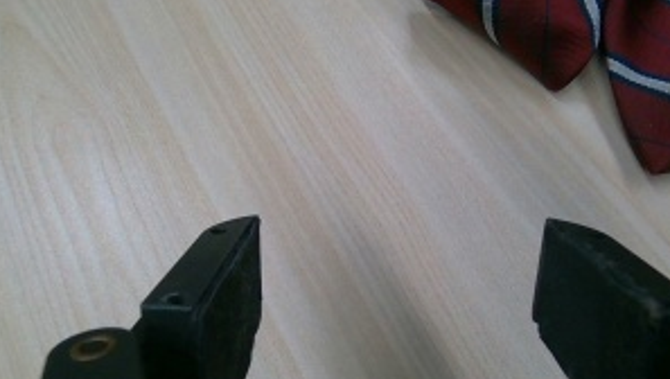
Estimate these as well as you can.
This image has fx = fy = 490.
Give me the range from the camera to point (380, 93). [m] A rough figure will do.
around 0.18m
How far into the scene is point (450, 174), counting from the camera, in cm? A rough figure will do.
around 17cm
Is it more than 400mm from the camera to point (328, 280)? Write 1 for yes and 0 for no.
0
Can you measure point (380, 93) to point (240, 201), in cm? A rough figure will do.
around 6cm
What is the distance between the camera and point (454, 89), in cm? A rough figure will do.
around 18cm
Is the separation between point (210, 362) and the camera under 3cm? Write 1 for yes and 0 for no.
0
